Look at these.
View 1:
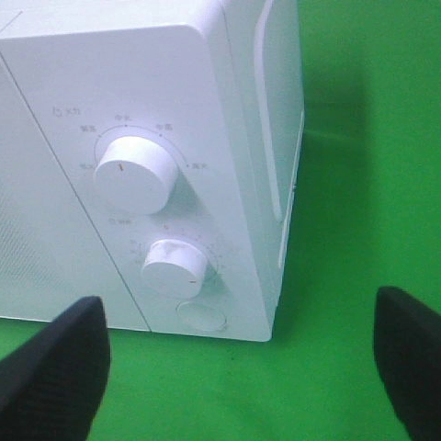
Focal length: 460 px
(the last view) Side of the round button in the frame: left.
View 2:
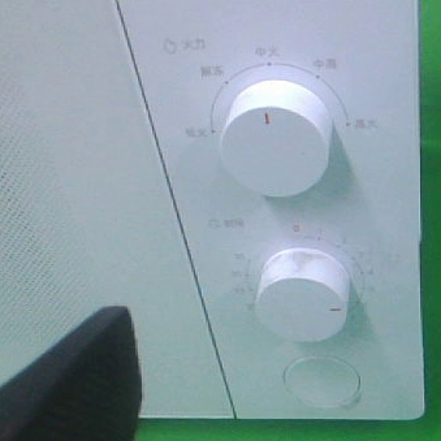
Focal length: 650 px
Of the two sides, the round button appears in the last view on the right.
